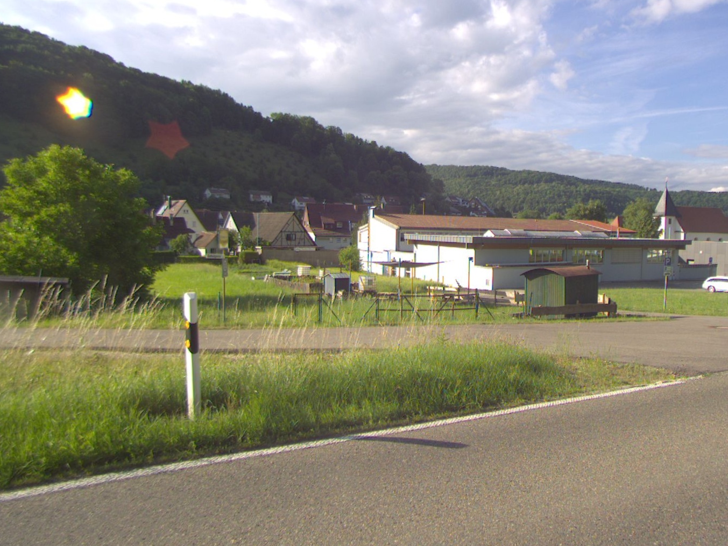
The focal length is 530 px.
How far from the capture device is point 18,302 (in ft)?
66.1

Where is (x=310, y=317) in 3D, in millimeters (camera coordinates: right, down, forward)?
(-1815, 1497, 18958)

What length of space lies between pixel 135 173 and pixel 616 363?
3319 cm

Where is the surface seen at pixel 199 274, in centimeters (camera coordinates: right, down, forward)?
(-1454, 13, 4889)

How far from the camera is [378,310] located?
64.2 ft

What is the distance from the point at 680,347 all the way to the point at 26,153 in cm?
3486

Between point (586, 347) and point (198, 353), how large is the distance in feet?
26.6

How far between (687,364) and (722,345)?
254 cm

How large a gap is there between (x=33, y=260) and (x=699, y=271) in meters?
71.9

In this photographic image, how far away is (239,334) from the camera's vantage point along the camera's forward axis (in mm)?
14205

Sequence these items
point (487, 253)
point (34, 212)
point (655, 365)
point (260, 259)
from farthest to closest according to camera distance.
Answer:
point (260, 259)
point (487, 253)
point (34, 212)
point (655, 365)

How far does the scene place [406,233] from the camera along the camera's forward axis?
62.4 metres

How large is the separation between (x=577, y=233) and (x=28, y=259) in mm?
48071

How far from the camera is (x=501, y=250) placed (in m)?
52.7

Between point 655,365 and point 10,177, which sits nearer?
point 655,365

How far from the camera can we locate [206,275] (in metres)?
49.4

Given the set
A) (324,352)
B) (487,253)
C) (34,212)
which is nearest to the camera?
(324,352)

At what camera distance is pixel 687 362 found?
7.32m

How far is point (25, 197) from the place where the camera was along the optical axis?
29977 mm

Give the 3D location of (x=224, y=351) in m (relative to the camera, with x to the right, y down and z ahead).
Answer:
(-3.18, 1.73, 12.61)

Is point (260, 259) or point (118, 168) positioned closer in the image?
point (118, 168)

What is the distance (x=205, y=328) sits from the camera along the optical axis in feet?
51.6
